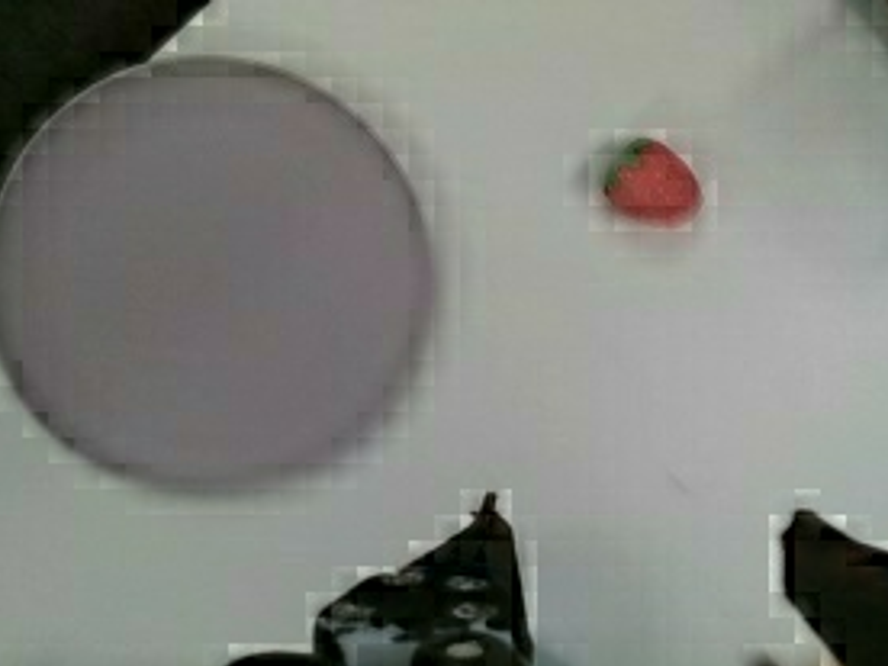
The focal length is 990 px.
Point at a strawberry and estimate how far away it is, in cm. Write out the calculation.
Pixel: (654, 191)
Endpoints: (620, 155), (686, 221)
Apparent span = √((686 − 620)² + (221 − 155)²) = 93 px
Actual span ≈ 4.9 cm
Depth = focal length × actual span / apparent span = 990 × 4.9 / 93 = 52.2 cm
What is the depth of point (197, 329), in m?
0.482
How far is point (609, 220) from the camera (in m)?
0.521
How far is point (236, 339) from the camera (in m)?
0.486
